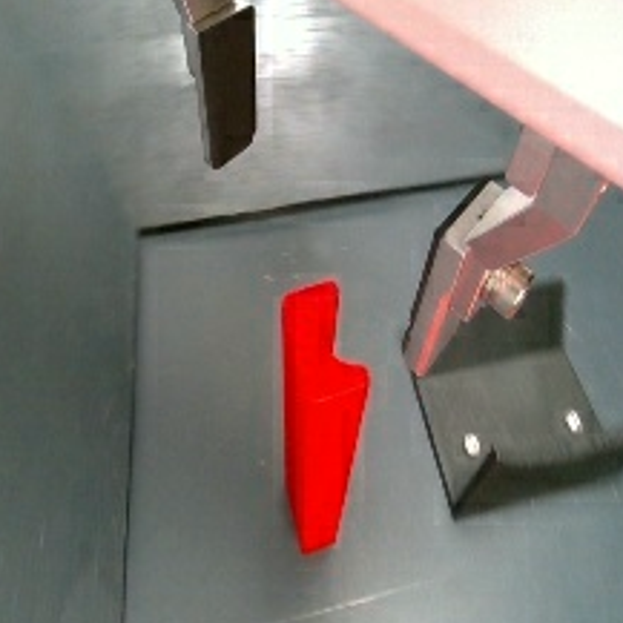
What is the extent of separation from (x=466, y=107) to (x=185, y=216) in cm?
26.6

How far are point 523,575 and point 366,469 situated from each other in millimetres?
106

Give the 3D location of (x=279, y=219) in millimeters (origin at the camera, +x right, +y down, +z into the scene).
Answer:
(-29, -62, 408)

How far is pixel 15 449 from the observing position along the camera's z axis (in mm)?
235

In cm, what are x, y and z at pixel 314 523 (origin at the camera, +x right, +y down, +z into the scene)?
(0.1, 8.7, 24.4)

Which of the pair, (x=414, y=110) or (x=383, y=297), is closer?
(x=383, y=297)

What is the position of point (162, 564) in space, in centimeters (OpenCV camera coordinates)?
(-9.2, 11.7, 27.0)

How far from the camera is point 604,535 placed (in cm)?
29.4

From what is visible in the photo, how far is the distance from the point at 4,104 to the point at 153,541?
25.7 centimetres

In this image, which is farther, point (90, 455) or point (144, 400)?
point (144, 400)

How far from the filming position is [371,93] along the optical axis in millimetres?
404

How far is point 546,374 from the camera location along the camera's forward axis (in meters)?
0.339

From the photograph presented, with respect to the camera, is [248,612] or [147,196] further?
[147,196]

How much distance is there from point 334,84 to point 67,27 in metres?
0.225

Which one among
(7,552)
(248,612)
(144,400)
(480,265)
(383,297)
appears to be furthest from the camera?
(383,297)

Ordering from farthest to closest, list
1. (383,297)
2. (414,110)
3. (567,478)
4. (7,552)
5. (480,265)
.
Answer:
(414,110) → (383,297) → (567,478) → (7,552) → (480,265)

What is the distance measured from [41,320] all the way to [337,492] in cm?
20.3

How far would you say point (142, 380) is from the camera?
32.7 centimetres

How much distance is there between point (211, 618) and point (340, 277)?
0.710 ft

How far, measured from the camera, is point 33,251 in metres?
0.290

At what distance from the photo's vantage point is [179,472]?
0.297m

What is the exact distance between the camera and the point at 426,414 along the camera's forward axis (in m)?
0.320

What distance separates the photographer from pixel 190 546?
275mm
